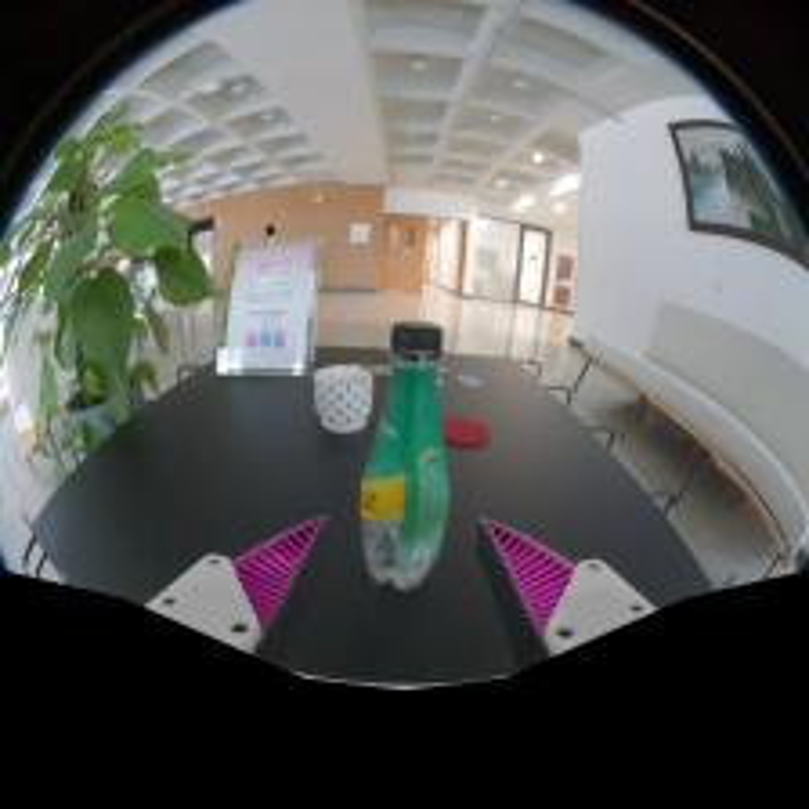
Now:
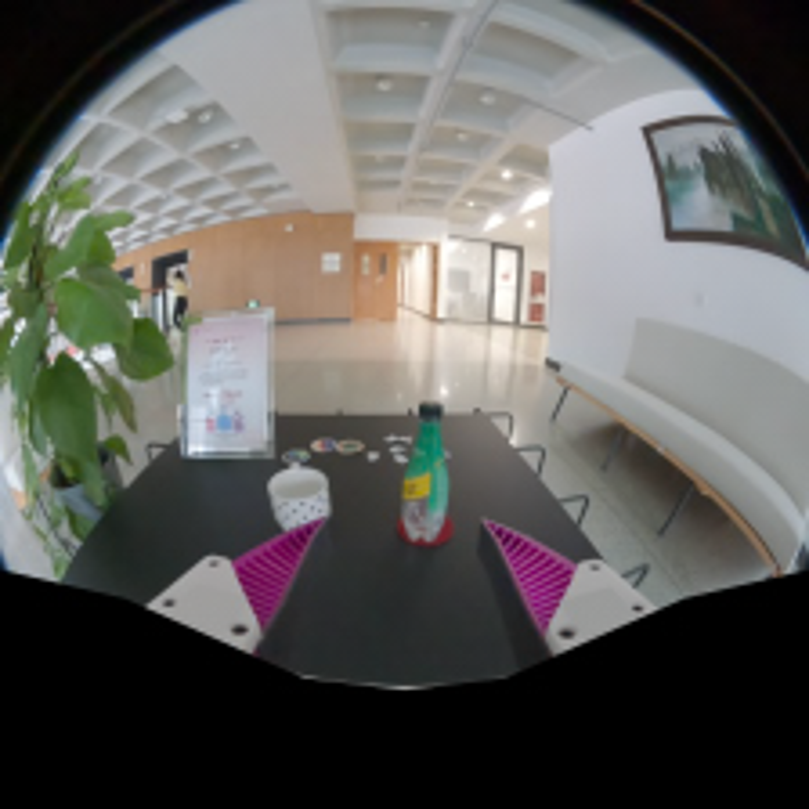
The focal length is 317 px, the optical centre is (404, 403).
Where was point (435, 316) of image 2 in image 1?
[461, 291]
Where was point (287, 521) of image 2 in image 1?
[329, 409]
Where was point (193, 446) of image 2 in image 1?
[230, 362]
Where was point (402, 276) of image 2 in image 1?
[430, 250]
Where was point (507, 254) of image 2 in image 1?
[535, 236]
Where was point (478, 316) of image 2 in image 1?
[504, 294]
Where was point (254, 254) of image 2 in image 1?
[282, 222]
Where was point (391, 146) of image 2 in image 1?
[424, 123]
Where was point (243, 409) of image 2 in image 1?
[286, 327]
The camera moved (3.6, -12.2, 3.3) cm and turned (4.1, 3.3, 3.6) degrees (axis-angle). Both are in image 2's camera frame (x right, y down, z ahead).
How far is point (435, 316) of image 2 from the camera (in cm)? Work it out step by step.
Same point in image 1: (461, 291)
Lens distortion: small
With the camera's turn undone = (461, 291) rotated by (-4.1, -3.3, -3.6) degrees = (435, 314)
Shift in y = 314 - 316 = -2 px, too small to triangulate
Depth by eye ~ 670.2 cm
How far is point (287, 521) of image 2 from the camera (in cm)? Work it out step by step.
Same point in image 1: (329, 409)
Lens distortion: too large to triangulate
Depth by eye ~ 41.5 cm
